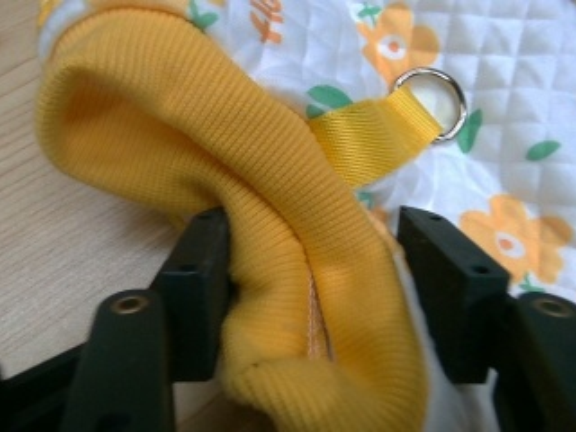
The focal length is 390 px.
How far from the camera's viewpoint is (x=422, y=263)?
8.4cm

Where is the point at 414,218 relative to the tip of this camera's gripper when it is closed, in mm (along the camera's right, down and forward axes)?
(22, -7, -24)

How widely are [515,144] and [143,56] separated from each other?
10.4 centimetres

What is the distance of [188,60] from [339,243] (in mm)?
49

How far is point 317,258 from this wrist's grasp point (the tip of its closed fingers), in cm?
2.9

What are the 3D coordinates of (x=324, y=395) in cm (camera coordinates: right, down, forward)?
(0.7, 3.2, 7.0)

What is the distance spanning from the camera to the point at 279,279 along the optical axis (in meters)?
0.082

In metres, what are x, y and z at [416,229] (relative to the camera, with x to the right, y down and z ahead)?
(0.028, 0.003, 0.086)

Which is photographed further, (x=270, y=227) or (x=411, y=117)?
(x=411, y=117)

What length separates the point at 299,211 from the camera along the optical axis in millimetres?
79

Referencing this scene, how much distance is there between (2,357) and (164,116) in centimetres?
7.2

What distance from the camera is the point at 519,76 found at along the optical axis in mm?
116

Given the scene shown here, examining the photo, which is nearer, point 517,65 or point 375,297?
point 375,297

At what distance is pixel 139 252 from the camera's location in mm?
106

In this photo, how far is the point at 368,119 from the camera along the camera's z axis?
98 millimetres

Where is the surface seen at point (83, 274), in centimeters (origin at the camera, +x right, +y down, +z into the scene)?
(-5.4, 1.5, 10.1)

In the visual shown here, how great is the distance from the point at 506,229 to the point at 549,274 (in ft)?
0.052

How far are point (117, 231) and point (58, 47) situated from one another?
1.92 inches

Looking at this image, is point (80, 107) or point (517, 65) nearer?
point (80, 107)

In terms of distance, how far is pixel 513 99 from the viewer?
11.7cm

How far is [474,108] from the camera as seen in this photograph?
0.121m

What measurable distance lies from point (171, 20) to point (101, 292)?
69 millimetres

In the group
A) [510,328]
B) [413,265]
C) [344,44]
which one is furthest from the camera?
[344,44]

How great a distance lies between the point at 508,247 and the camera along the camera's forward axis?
0.361 ft

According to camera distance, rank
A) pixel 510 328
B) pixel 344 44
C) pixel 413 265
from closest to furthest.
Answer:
1. pixel 510 328
2. pixel 413 265
3. pixel 344 44

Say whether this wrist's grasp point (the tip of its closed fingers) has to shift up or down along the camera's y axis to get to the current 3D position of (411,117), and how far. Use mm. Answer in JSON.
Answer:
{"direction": "up", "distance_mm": 36}

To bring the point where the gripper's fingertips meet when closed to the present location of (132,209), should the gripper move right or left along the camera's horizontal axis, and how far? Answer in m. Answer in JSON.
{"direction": "left", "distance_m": 0.051}
